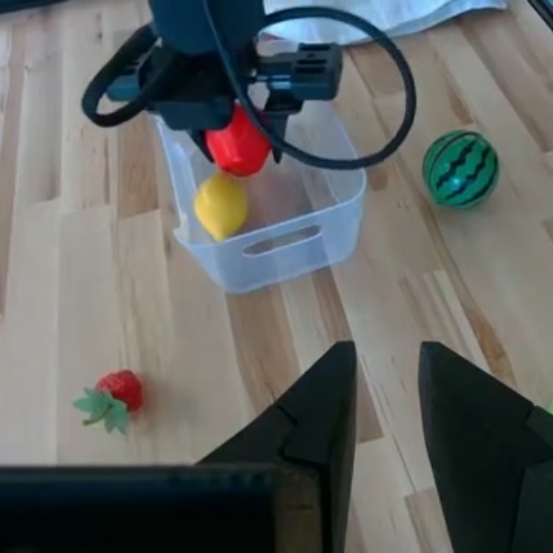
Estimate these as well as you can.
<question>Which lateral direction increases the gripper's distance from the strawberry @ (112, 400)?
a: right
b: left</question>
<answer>a: right</answer>
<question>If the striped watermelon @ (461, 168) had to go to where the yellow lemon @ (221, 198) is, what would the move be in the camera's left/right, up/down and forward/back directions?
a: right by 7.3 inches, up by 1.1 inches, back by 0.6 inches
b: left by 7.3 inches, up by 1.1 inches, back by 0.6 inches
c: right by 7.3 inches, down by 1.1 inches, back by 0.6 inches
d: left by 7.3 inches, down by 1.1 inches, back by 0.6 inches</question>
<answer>d: left by 7.3 inches, down by 1.1 inches, back by 0.6 inches</answer>
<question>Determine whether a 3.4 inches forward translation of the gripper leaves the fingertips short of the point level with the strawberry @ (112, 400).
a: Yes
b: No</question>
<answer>a: Yes</answer>
